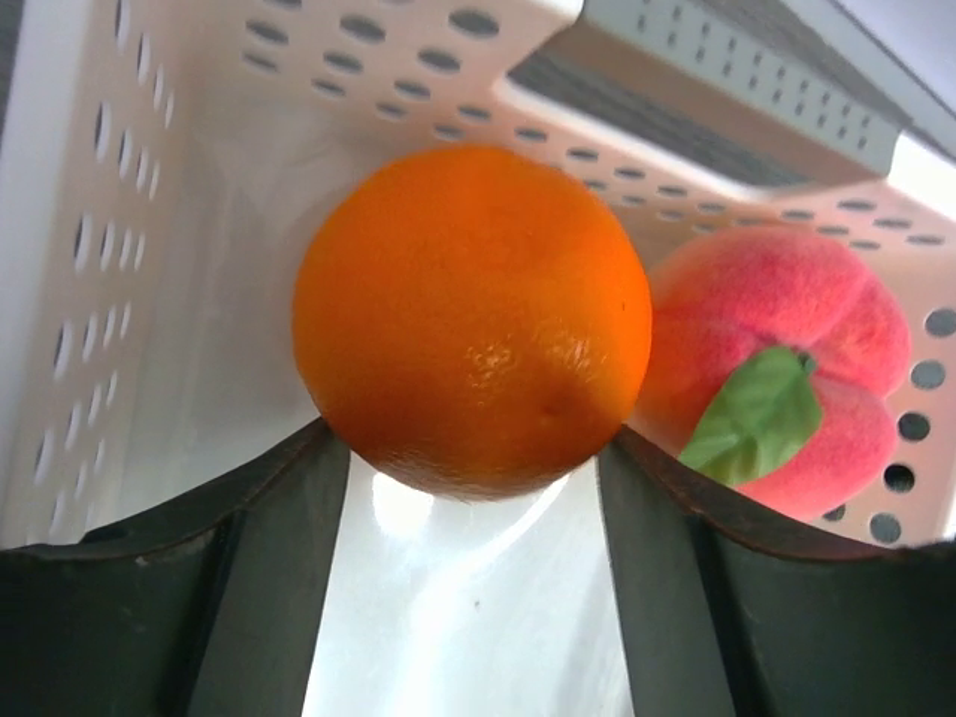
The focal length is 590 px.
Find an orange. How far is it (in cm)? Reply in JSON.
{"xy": [472, 299], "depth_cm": 10.5}
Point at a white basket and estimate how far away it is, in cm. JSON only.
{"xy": [187, 135], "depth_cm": 13.6}
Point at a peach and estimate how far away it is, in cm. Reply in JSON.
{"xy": [741, 292], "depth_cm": 13.7}
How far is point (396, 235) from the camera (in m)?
0.11
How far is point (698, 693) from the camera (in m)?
0.08
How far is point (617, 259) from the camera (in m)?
0.12
